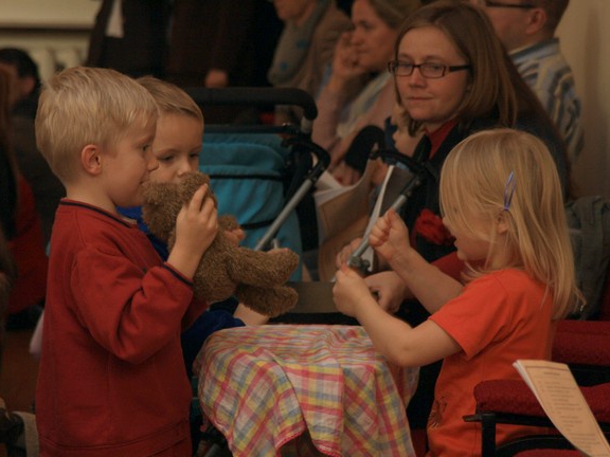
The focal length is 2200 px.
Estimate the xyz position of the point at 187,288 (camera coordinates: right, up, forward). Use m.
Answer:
(-0.22, -0.11, 4.14)

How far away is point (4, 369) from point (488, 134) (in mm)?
5217

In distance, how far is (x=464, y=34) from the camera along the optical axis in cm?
606

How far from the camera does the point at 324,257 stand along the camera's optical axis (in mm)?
7961

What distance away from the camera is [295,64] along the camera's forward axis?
10.8 meters

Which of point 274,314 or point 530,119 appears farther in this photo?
point 530,119

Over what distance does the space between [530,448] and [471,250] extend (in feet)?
1.96

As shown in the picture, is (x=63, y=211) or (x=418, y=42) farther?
(x=418, y=42)

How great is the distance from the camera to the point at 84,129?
4281 mm

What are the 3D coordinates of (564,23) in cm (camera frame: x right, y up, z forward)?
(117, 92, 994)

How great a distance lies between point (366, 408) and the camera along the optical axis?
427 cm

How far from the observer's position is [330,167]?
8.97 metres

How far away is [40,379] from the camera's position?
174 inches

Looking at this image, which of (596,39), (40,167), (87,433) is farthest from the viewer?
(40,167)

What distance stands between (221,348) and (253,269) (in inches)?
7.7

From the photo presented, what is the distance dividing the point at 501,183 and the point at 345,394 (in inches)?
23.8

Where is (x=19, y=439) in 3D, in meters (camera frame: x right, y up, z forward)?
(-0.72, -0.53, 5.56)

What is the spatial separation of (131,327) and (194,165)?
1.21 meters

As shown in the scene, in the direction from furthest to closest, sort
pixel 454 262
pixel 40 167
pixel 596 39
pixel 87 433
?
pixel 40 167 > pixel 596 39 > pixel 454 262 > pixel 87 433

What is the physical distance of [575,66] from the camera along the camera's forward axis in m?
9.61

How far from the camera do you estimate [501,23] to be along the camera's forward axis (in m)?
8.09

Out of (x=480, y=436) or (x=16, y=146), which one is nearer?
(x=480, y=436)

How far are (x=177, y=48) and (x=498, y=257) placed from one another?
7.31 meters
